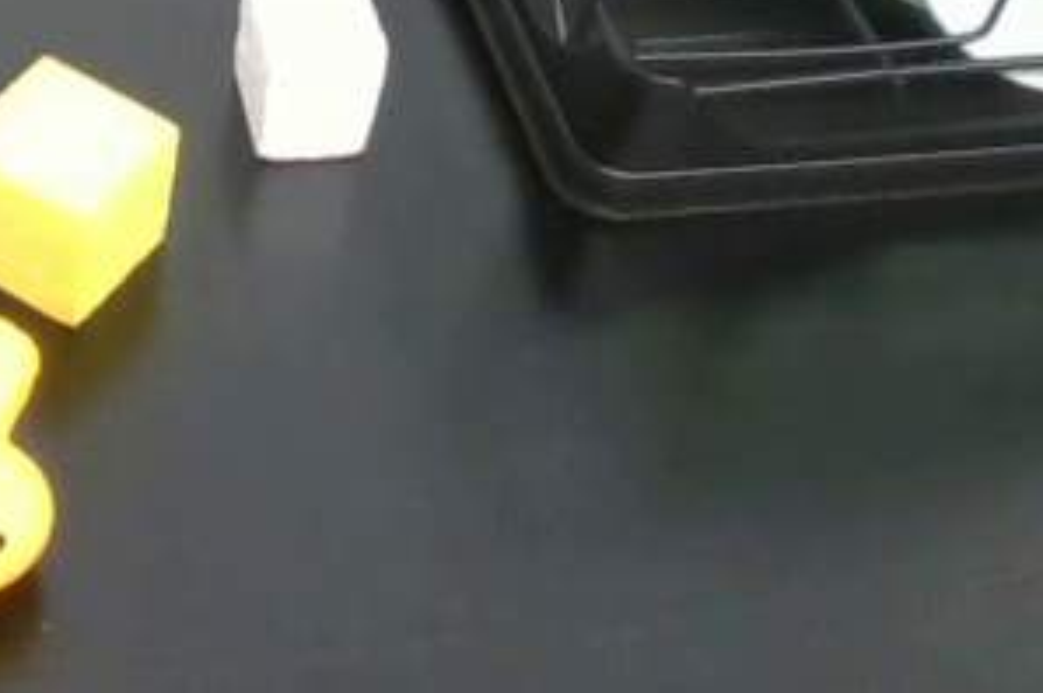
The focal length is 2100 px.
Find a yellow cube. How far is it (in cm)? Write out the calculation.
Location: (64, 169)
Opposite edges: (0, 289), (110, 93)
Span in the image = sqrt((110 - 0)^2 + (289 - 93)^2) = 225 px
True span: about 5.0 cm
Depth = focal length * true span / span in the image = 2100 * 5.0 / 225 = 46.7 cm
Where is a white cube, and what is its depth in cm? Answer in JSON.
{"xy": [313, 47], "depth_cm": 50.2}
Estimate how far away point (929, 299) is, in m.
0.522
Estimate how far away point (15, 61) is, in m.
0.531
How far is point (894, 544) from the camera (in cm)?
46.2
